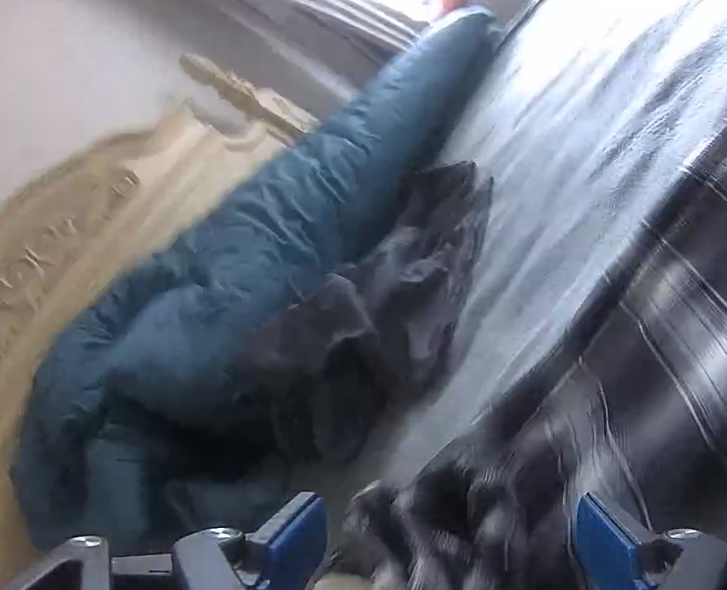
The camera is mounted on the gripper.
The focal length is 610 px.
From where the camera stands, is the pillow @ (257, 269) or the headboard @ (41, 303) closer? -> the pillow
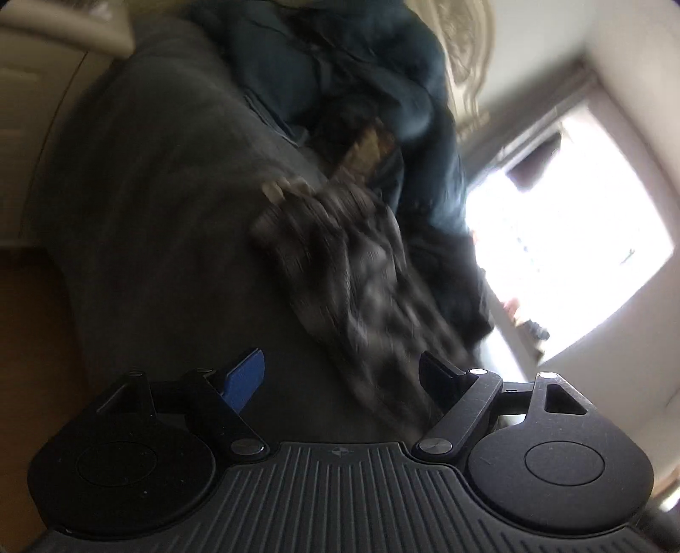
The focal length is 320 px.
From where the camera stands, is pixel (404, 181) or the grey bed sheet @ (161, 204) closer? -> the grey bed sheet @ (161, 204)
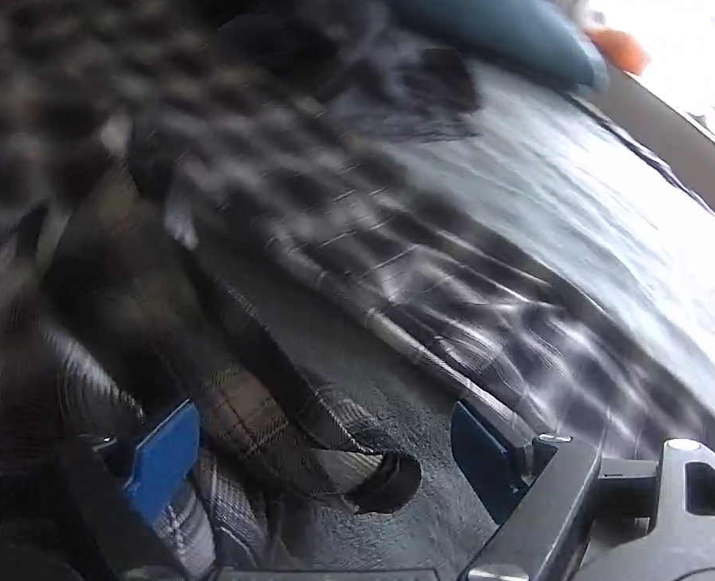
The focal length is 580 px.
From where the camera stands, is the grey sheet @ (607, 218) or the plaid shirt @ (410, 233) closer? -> the plaid shirt
